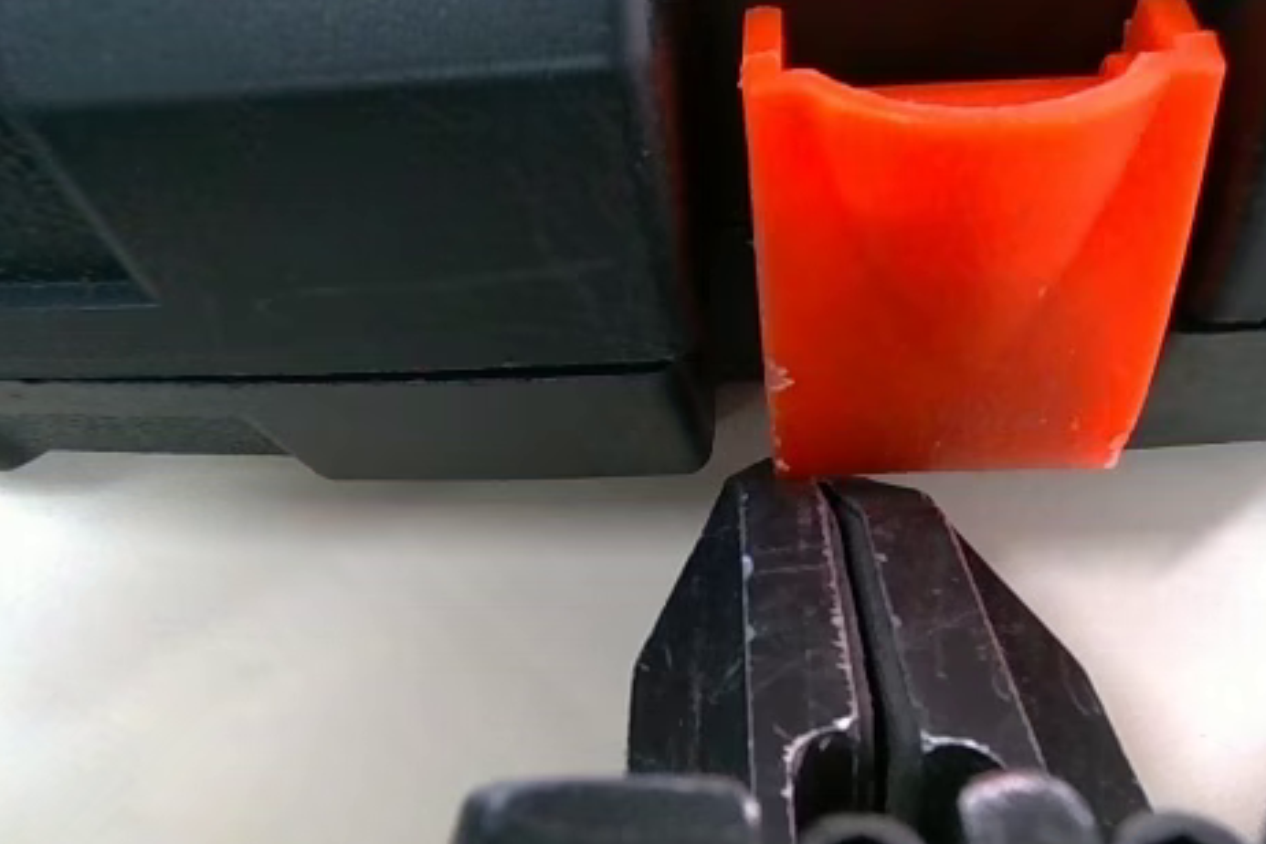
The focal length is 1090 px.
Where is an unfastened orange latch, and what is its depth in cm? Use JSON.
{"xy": [974, 269], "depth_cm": 6.6}
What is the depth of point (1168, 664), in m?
0.09
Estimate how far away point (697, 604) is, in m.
0.07
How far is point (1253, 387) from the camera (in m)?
0.09
